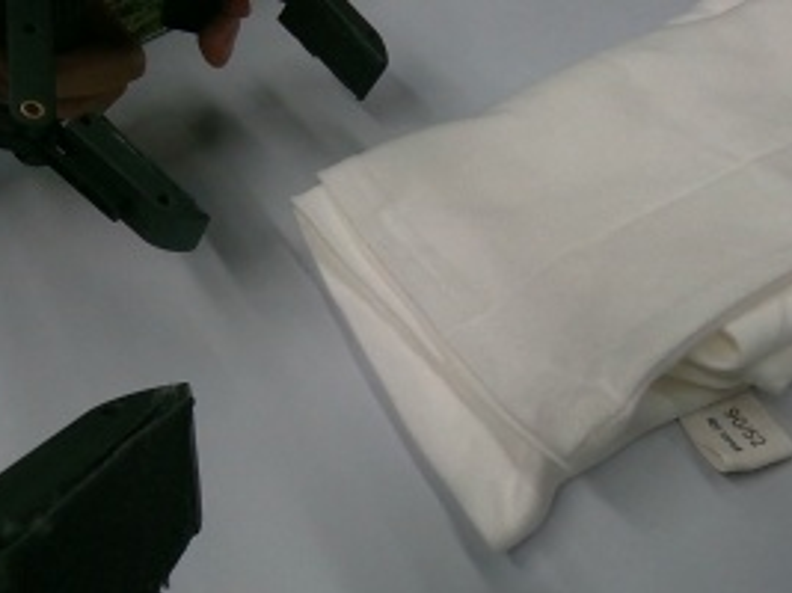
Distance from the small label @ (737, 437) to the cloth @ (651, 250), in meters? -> 0.053 meters.
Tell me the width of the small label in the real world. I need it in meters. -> 0.022 meters.
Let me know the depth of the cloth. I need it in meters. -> 0.172 meters.
